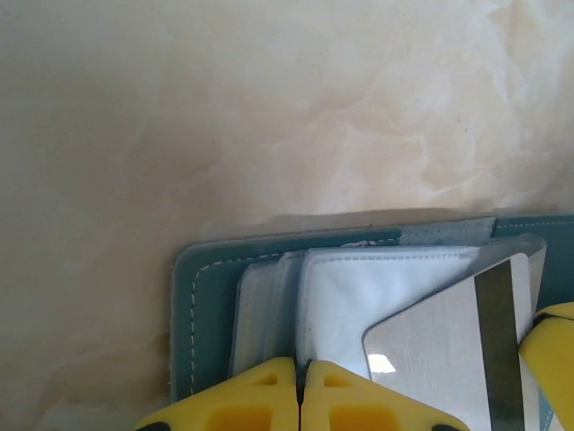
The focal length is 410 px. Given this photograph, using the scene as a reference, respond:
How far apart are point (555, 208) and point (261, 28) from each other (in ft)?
0.432

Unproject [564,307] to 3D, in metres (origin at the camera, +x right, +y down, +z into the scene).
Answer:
(0.087, 0.029, 0.124)

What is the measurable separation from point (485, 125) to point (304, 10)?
65mm

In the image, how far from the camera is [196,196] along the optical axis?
7.7 cm

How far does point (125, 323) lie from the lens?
0.077m

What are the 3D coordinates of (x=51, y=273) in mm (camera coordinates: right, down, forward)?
(-39, 10, 68)

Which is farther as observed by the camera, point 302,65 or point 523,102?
point 523,102

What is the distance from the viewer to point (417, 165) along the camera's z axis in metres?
0.104

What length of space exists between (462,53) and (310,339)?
78mm

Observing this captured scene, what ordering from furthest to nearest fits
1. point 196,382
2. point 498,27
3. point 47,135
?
point 498,27, point 196,382, point 47,135

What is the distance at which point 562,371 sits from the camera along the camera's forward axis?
0.364 feet

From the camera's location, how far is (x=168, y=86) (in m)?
0.069

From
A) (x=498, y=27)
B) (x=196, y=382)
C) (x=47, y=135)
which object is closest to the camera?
(x=47, y=135)

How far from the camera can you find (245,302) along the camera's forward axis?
0.274 feet

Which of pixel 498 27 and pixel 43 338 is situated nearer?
pixel 43 338

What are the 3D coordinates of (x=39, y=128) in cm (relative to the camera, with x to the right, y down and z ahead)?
(-3.6, -1.3, 6.1)

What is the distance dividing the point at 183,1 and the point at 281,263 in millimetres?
50

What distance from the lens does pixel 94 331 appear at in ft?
0.243

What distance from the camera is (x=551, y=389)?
0.112m

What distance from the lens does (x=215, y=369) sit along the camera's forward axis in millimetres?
85

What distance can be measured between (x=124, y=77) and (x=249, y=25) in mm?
23

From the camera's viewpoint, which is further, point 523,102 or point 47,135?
point 523,102
